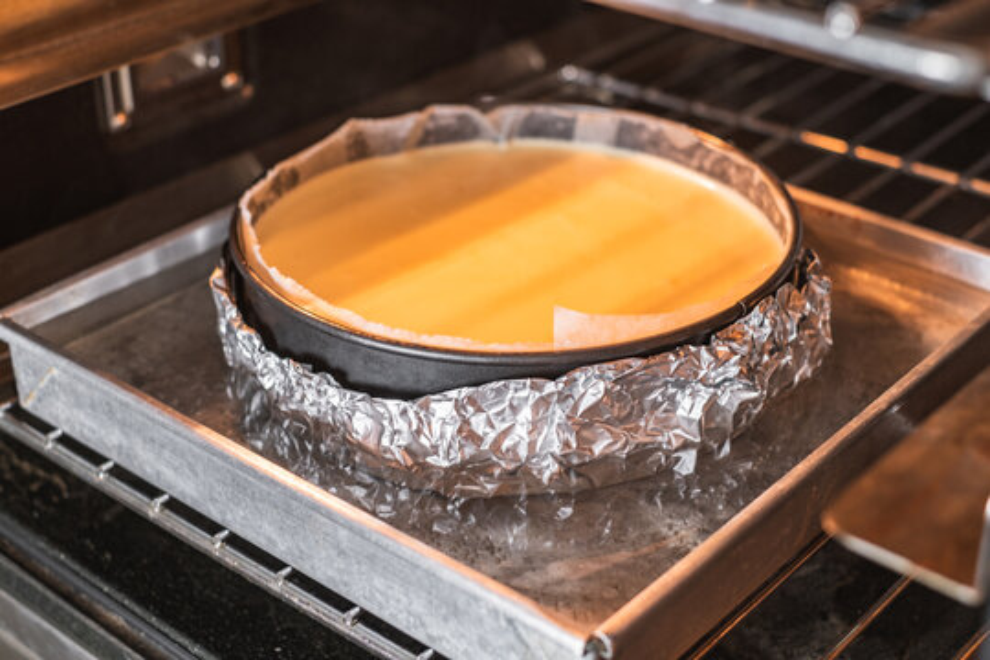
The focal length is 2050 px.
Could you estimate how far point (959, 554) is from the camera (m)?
0.743 meters.

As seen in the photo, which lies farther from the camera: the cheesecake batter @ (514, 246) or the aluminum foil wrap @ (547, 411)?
The cheesecake batter.

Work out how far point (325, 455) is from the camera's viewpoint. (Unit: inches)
33.2 inches.

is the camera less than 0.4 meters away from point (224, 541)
No.

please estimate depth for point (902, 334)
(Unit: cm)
92.5 centimeters.

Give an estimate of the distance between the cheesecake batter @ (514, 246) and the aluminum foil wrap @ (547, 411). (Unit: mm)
157 millimeters.

